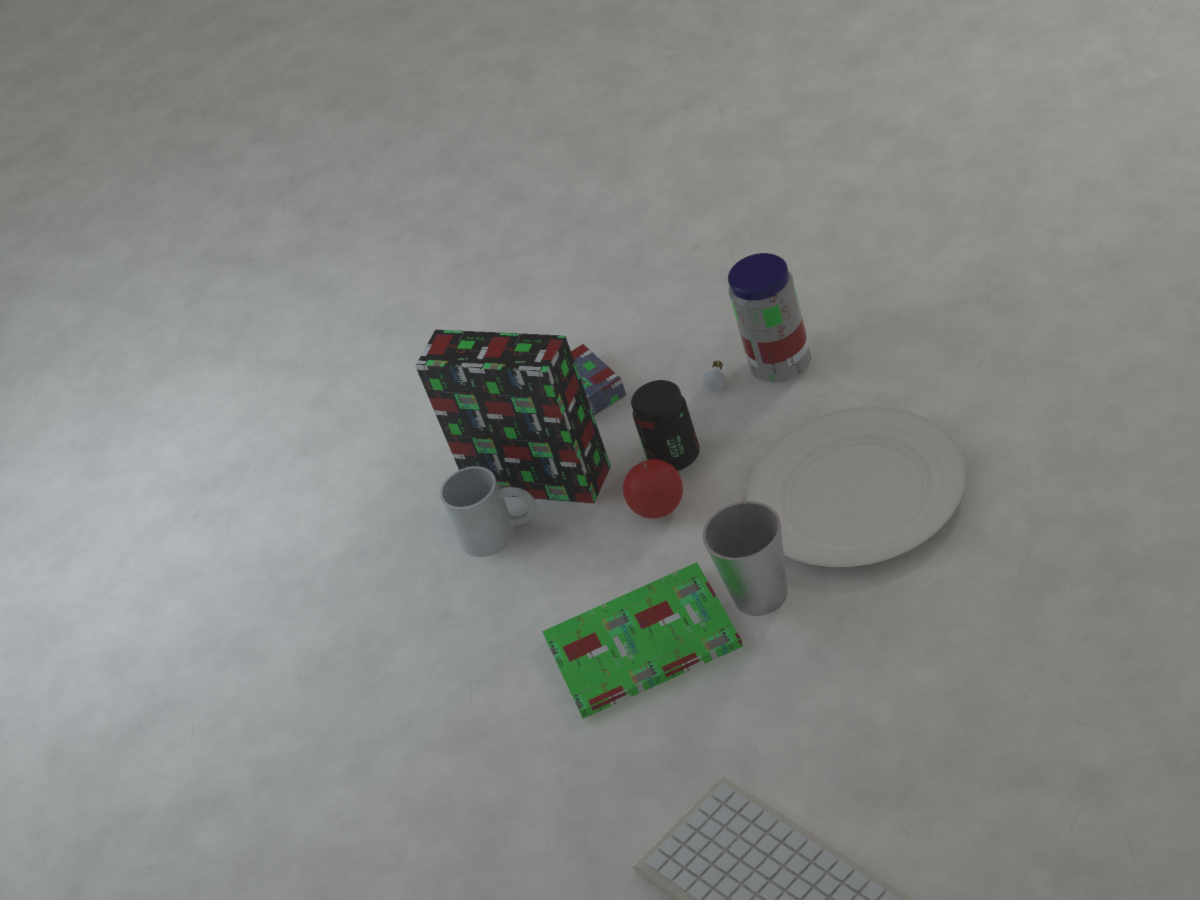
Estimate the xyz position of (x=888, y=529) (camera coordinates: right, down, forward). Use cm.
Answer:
(30.8, 8.5, 221.6)

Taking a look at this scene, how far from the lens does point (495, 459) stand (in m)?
2.363

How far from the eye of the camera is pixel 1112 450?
222.2 cm

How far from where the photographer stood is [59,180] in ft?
10.348

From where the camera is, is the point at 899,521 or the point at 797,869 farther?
the point at 899,521

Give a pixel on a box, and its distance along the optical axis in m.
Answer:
(516, 411), 2.288 m

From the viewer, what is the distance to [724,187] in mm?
2724

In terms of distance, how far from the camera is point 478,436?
2343mm

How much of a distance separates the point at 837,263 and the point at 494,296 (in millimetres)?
448

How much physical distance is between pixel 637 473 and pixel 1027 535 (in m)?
0.429

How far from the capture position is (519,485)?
2383 mm

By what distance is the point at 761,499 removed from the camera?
2.282m

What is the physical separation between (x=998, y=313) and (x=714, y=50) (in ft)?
2.436

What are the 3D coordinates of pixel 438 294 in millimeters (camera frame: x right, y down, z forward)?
(-212, -204, 2715)

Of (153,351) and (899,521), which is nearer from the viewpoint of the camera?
(899,521)

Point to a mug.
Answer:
(482,510)

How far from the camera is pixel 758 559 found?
6.916 feet

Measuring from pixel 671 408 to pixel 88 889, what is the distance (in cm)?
80.4
